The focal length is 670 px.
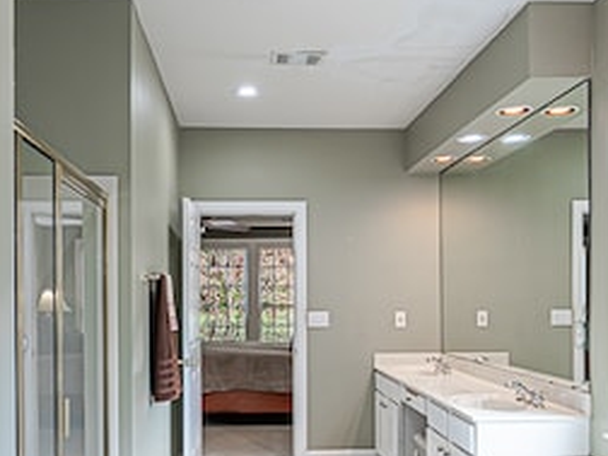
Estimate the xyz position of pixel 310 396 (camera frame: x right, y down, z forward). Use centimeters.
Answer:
(3, 136, 524)

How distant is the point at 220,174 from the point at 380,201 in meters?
1.29

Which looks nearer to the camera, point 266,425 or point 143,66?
point 143,66

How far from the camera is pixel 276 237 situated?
898 cm

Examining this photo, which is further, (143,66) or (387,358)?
(387,358)

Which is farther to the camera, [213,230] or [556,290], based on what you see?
[213,230]

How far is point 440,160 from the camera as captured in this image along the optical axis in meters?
5.06

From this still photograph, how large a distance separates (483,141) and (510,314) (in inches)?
43.8

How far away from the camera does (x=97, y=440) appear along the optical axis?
2713 millimetres

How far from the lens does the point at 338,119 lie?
5.25 meters

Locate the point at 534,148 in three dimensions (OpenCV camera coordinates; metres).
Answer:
(1.28, -0.42, 4.02)

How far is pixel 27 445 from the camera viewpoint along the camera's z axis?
183 cm

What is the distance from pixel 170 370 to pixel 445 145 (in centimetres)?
237

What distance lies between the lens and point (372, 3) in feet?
10.7

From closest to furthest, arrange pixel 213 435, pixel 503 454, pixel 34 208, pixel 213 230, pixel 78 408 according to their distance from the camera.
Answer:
1. pixel 34 208
2. pixel 78 408
3. pixel 503 454
4. pixel 213 435
5. pixel 213 230

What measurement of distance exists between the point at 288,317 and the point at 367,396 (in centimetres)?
345

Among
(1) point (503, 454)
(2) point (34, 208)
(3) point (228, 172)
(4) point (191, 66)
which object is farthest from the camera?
(3) point (228, 172)

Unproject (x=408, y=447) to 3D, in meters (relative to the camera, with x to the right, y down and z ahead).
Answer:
(0.69, 1.50, 4.47)

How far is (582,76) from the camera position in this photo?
3.24m

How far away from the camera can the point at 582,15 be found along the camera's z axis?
10.8 feet

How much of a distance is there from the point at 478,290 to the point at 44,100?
121 inches

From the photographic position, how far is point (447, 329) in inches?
208

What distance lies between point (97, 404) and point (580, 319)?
7.51 ft
